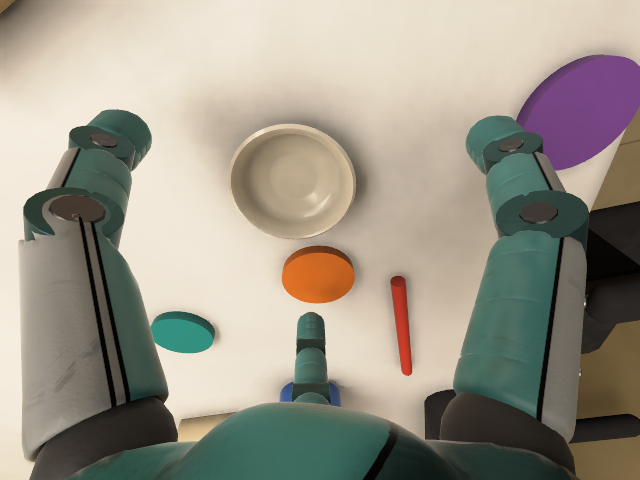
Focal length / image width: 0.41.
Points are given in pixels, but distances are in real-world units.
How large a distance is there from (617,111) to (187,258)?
27.1 centimetres

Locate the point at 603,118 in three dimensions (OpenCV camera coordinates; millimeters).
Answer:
(147, -63, 144)

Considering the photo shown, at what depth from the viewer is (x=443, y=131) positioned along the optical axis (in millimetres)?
153

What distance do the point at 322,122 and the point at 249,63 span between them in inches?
1.73

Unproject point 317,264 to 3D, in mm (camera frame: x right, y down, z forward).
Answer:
(-2, 18, 203)

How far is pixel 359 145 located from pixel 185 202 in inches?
4.49

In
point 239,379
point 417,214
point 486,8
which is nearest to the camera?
point 486,8

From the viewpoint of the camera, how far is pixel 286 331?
268 mm

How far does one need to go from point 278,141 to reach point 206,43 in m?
0.052

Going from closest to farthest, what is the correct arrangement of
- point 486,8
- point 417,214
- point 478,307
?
point 478,307, point 486,8, point 417,214

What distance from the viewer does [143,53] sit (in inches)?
5.03

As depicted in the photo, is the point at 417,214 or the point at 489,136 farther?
the point at 417,214

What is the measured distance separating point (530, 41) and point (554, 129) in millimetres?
46

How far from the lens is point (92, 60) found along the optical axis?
12.9cm

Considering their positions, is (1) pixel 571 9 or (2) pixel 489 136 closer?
(2) pixel 489 136

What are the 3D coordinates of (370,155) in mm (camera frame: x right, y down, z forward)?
(29, -49, 161)

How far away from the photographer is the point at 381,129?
0.498ft

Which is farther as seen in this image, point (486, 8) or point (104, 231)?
point (486, 8)

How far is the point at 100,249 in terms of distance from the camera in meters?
0.062

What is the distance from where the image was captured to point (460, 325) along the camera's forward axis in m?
0.269

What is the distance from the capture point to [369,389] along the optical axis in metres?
0.351

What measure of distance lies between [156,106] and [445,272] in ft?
0.732

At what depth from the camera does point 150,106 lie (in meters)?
0.142
